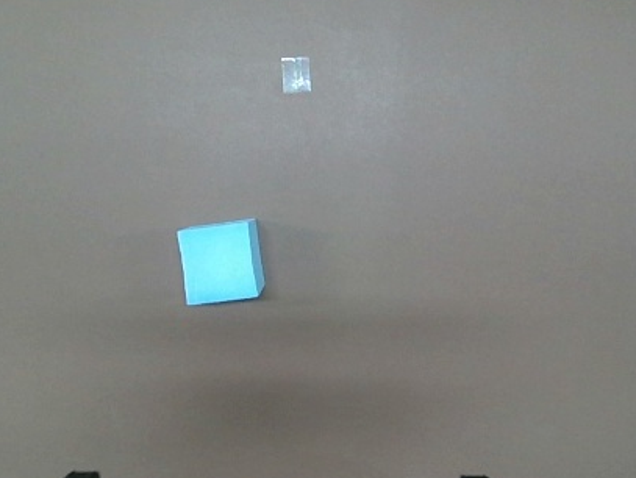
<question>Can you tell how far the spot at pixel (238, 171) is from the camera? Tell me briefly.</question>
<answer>From where the picture was taken, the spot at pixel (238, 171) is about 54.1 centimetres away.</answer>
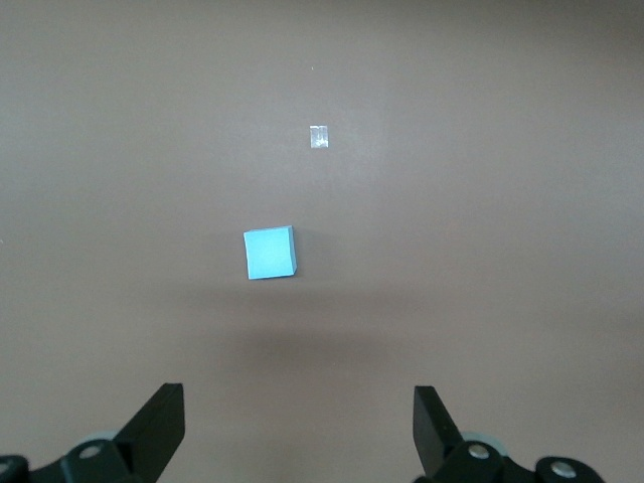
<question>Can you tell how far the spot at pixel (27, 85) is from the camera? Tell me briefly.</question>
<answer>From where the picture was taken, the spot at pixel (27, 85) is about 53.3 centimetres away.</answer>
